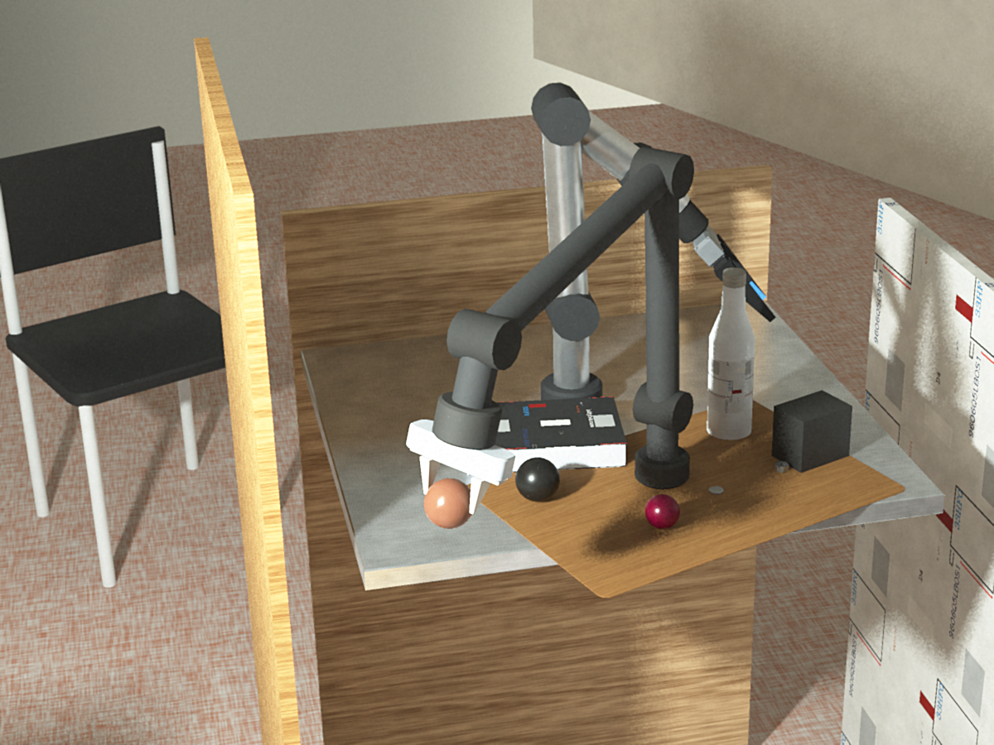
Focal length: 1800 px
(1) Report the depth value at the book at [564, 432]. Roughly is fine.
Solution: 237 centimetres
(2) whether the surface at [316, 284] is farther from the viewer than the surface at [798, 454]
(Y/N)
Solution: Y
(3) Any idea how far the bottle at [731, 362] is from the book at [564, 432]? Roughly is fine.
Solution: 24 centimetres
